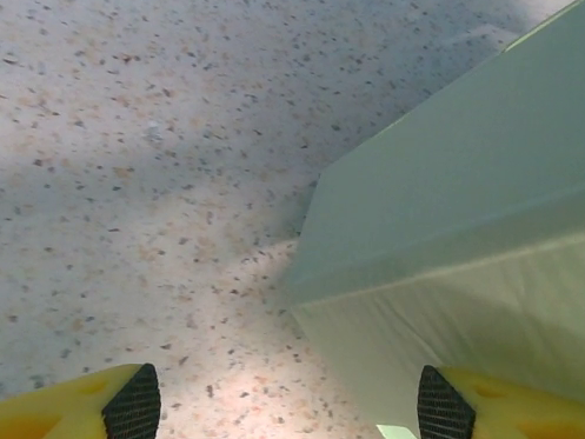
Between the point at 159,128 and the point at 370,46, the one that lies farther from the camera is the point at 370,46.
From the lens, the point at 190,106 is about 18.0 cm away.
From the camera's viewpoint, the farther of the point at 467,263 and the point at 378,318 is the point at 378,318.
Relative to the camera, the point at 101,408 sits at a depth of 6.9 cm.
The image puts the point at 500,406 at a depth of 7.1 cm.
